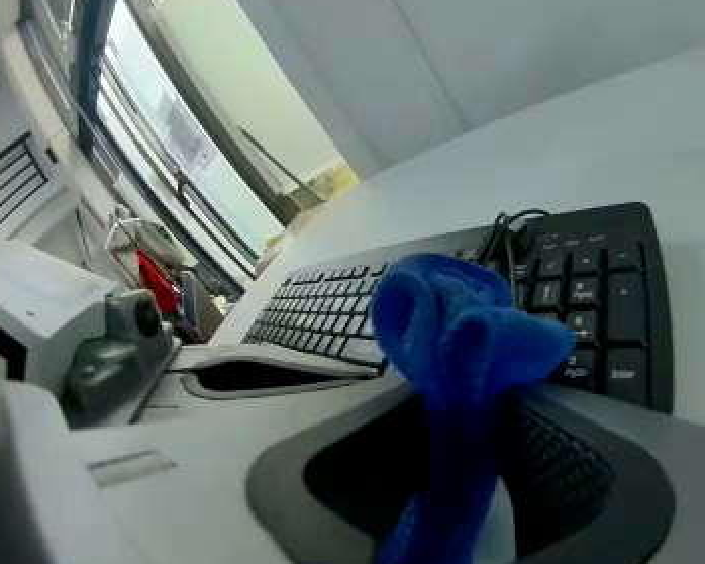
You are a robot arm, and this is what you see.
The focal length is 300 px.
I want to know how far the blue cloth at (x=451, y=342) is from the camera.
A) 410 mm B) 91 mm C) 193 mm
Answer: B) 91 mm
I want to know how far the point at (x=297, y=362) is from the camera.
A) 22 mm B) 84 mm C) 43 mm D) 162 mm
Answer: D) 162 mm
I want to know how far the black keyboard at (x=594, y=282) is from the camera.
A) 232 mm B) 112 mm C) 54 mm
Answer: B) 112 mm
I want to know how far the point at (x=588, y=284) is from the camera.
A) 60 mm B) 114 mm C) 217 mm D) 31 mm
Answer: B) 114 mm
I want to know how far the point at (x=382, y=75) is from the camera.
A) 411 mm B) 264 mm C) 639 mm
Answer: C) 639 mm
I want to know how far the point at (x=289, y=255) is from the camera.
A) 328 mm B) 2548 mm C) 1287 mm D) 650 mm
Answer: D) 650 mm
